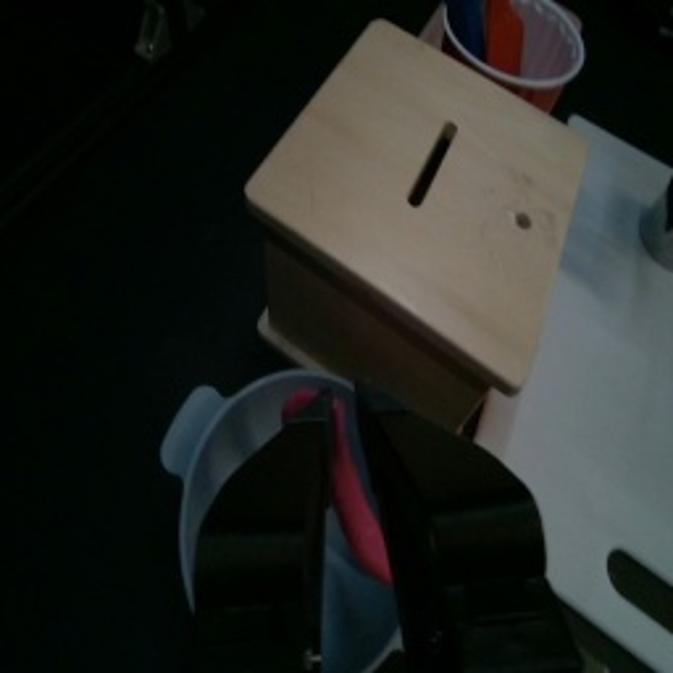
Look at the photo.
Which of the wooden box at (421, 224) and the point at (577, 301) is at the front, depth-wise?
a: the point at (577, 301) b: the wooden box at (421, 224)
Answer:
b: the wooden box at (421, 224)
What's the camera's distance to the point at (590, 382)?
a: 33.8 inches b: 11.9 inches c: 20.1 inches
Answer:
b: 11.9 inches
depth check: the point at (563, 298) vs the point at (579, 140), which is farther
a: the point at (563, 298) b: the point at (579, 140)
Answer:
a: the point at (563, 298)
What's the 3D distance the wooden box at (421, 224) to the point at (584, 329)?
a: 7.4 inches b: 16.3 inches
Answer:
a: 7.4 inches
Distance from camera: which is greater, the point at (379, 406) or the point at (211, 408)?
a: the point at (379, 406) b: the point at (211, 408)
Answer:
b: the point at (211, 408)
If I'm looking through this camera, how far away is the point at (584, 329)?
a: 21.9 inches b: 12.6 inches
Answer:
b: 12.6 inches
